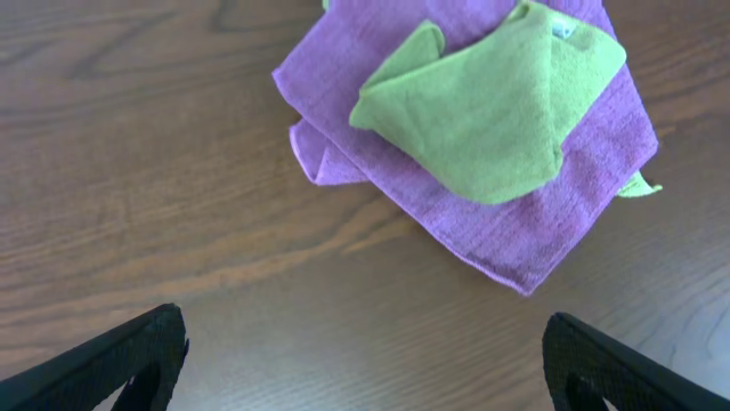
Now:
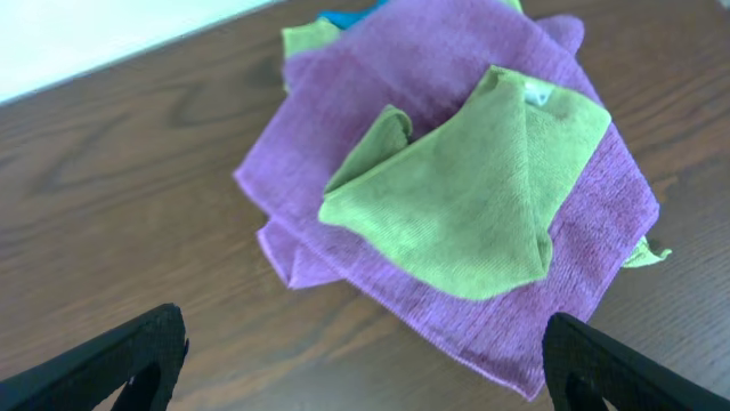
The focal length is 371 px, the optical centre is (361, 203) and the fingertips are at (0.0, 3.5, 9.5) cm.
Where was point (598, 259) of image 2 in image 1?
[598, 183]
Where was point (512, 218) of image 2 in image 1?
[532, 123]
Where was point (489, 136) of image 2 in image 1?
[517, 53]
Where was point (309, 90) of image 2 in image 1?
[350, 5]
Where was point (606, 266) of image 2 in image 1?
[604, 190]
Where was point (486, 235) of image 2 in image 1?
[506, 137]
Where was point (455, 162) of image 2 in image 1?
[482, 77]
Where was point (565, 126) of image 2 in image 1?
[585, 56]
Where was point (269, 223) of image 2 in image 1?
[301, 121]
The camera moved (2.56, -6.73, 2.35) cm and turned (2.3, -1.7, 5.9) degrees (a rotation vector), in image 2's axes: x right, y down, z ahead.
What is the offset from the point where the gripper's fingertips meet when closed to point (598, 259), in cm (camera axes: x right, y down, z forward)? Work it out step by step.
Match in image 1: (598, 183)
Lens distortion: small
Corrected for the turn = (598, 183) rotated by (-2.3, 1.7, -5.9) degrees = (610, 172)
Disparity in y = 172 - 259 = -87 px
Pixels from centre = 172 - 203 = -31 px
Depth = (focal length * move down - pixels from centre * move ahead) / disparity = (371 * (-6.73) - (-31) * 2.35) / (-87) = (-2496.83 - (-72.85)) / (-87) = -2423.98 / (-87) = 27.9 cm
Right of the camera: about 18.0 cm
Down from the camera: about 4.2 cm
From the fingertips = (right, down, depth) - fingertips = (18.0, 4.2, 27.9) - (0.0, 3.5, 9.5) = (18.0, 0.7, 18.4) cm
Is that point where the fingertips would close? no
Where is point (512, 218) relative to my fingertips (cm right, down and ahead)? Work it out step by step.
Match in image 1: (532, 123)
Lens distortion: small
Corrected for the turn = (532, 123) rotated by (-2.3, 1.7, -5.9) degrees = (535, 120)
Disparity in y = 120 - 218 = -98 px
Pixels from centre = 120 - 203 = -83 px
Depth = (focal length * move down - pixels from centre * move ahead) / disparity = (371 * (-6.73) - (-83) * 2.35) / (-98) = (-2496.83 - (-195.05)) / (-98) = -2301.78 / (-98) = 23.5 cm
Right of the camera = (x - centre x) * depth / focal length = (512 - 361) * 23.5 / 371 = 9.6 cm
Down from the camera = (y - centre y) * depth / focal length = (218 - 203) * 23.5 / 371 = 1.0 cm
From the fingertips = (right, down, depth) - fingertips = (9.6, 1.0, 23.5) - (0.0, 3.5, 9.5) = (9.6, -2.5, 14.0) cm
Is that point where the fingertips would close? no
